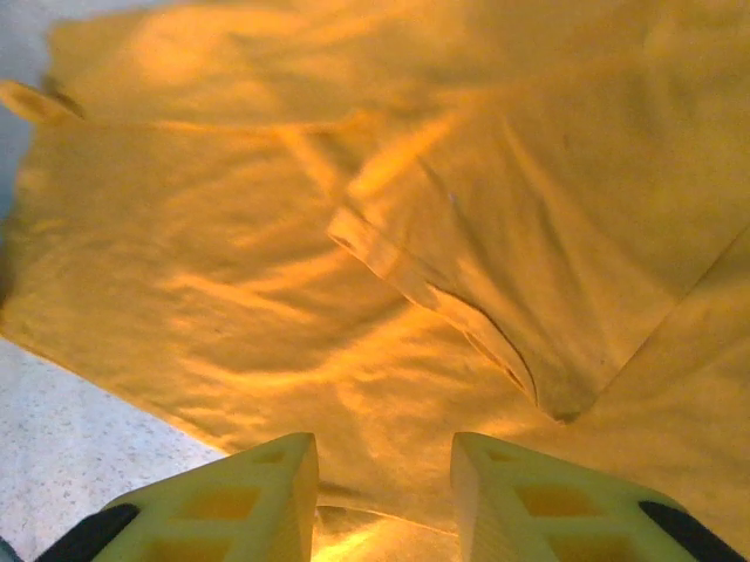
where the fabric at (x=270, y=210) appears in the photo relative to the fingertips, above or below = above
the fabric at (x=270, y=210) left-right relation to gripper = left
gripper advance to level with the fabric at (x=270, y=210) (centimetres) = 22.5
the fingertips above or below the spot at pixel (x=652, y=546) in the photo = above
